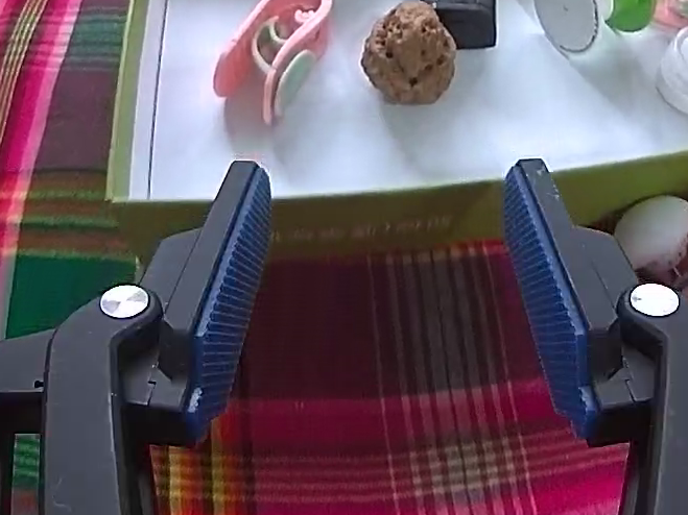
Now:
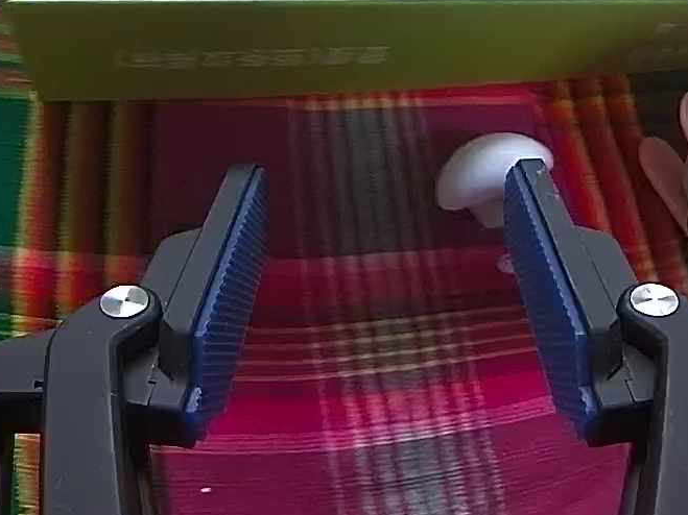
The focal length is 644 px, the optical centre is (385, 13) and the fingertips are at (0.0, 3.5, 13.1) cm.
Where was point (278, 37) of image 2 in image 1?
[354, 214]
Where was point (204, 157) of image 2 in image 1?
[293, 312]
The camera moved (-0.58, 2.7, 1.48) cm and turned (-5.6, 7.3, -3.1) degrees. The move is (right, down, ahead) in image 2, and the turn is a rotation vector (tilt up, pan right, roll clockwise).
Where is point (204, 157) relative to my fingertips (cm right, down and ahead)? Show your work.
Match in image 1: (293, 312)
Lens distortion: too large to triangulate
Estimated depth: about 13.7 cm
Right of the camera: about -4.0 cm
Down from the camera: about 3.2 cm
Offset = (right, down, depth) - fingertips = (-4.0, 3.2, 13.7) - (0.0, 3.5, 13.1) = (-4.0, -0.3, 0.6) cm
Would closing now pinch that exact spot? maybe
